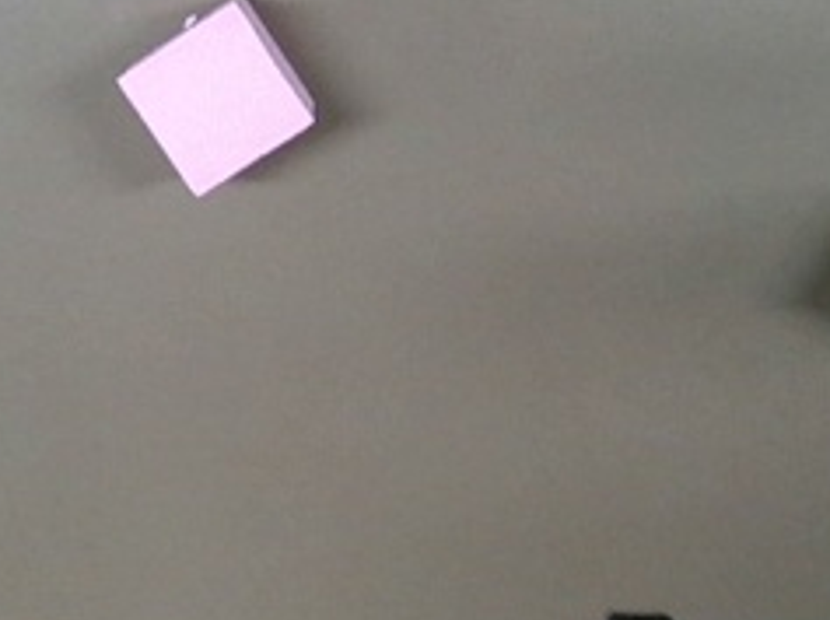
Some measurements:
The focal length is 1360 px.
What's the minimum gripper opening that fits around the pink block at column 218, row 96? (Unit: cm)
Approx. 6.5 cm
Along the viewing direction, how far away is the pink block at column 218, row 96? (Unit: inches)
Approx. 22.0 in
